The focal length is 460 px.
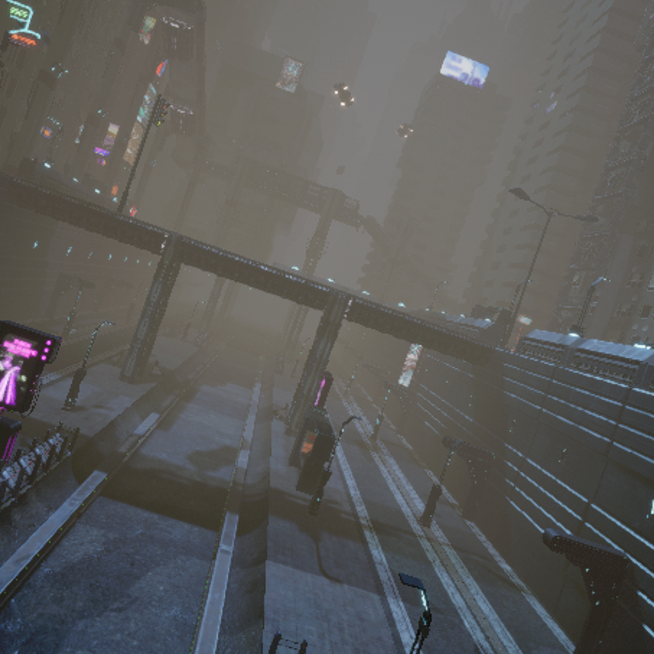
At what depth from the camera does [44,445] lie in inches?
773

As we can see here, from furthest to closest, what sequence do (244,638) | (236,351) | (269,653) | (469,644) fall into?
(236,351) → (469,644) → (244,638) → (269,653)

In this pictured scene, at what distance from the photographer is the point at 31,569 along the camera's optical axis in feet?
51.6

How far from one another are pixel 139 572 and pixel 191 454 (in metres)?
12.1

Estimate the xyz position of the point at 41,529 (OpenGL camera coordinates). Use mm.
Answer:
(-10556, -7354, -16982)

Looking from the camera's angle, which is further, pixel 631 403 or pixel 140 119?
pixel 140 119

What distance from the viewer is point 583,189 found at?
67675 mm

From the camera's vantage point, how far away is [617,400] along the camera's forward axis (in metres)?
24.5

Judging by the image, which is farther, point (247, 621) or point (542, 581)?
point (542, 581)

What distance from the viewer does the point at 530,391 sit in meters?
31.4

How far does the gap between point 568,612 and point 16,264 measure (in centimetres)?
4414

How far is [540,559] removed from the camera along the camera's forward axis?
26.4 meters

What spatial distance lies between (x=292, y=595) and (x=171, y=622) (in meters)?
4.49

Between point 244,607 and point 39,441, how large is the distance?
11264mm

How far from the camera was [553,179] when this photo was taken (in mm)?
67079

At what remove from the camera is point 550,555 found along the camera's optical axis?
25.5m

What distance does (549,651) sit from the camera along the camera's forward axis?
21.3 metres

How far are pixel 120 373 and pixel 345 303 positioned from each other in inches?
715

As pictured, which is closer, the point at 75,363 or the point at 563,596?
the point at 563,596

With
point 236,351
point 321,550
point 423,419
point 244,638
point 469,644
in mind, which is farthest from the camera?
point 236,351

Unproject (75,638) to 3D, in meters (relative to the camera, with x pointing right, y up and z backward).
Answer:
(-7.62, -9.32, -14.22)

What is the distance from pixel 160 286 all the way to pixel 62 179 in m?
17.1

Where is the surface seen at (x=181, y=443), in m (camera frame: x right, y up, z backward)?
(-9.77, -7.62, -30.74)
